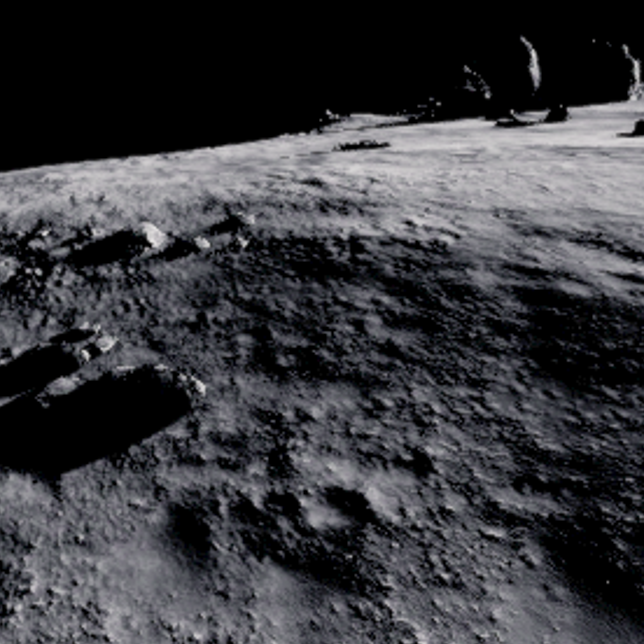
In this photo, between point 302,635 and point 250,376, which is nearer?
point 302,635

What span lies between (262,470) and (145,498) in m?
1.54

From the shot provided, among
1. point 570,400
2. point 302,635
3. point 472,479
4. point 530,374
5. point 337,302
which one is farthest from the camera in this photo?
point 337,302

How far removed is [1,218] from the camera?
77.3 feet

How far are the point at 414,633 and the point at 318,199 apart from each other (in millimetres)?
15830

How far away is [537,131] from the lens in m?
47.8

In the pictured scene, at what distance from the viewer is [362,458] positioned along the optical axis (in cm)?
985

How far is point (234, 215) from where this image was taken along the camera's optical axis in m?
20.4

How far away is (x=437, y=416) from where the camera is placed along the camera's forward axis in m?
10.7

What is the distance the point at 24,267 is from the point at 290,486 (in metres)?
11.9

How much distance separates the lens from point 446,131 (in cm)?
5243

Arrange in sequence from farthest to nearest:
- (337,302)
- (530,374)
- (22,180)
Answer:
(22,180)
(337,302)
(530,374)

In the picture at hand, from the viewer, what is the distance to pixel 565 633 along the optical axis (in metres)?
7.19

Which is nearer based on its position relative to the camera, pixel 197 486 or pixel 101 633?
pixel 101 633

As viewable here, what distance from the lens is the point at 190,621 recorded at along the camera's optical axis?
24.3 feet

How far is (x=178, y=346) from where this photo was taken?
1350cm

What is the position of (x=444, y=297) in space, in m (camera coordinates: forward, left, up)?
(14.54, -2.12, 0.47)

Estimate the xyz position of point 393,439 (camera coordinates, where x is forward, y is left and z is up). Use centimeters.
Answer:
(1023, -85, -154)

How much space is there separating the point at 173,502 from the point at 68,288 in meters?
9.02

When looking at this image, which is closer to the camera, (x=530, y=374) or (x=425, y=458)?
(x=425, y=458)

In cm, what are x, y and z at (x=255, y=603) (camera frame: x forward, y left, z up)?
(762, 71, -284)

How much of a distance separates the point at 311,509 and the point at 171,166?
97.8 feet

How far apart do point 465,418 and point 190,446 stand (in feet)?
12.3
